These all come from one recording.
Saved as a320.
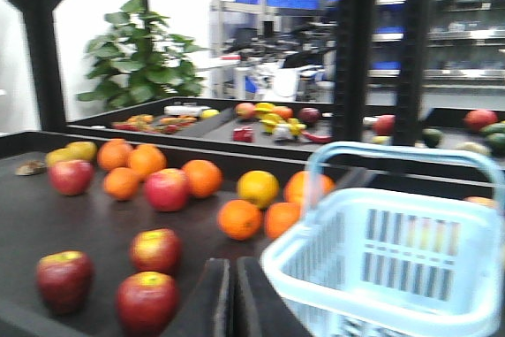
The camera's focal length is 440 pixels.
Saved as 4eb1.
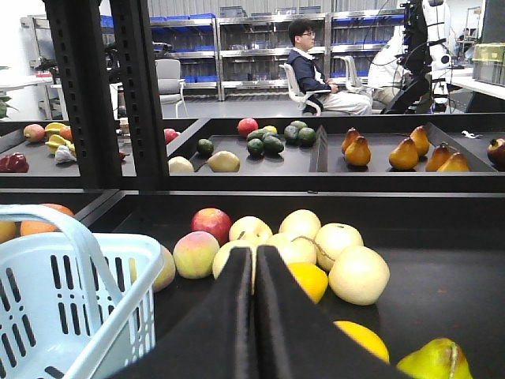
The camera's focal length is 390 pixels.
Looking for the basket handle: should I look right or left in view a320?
right
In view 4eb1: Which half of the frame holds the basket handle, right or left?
left
